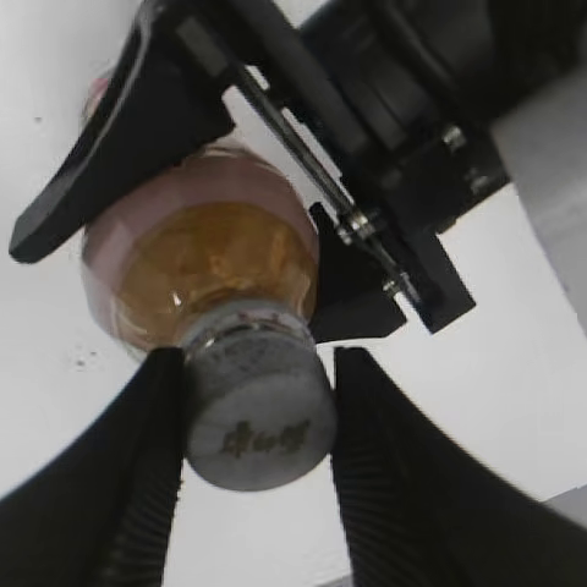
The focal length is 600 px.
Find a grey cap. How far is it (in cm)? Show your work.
Pixel: (262, 418)
Endpoints: (258, 301), (262, 489)
Size in the image = sqrt((262 - 258)^2 + (489 - 301)^2) = 188 px
Actual size ≈ 3.5 cm
Depth = focal length * actual size / size in the image = 600 * 3.5 / 188 = 11.2 cm
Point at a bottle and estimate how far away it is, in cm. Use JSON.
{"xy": [199, 263], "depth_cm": 13.1}
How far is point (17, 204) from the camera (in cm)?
29.6
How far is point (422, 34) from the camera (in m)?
0.122
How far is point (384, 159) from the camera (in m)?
0.128
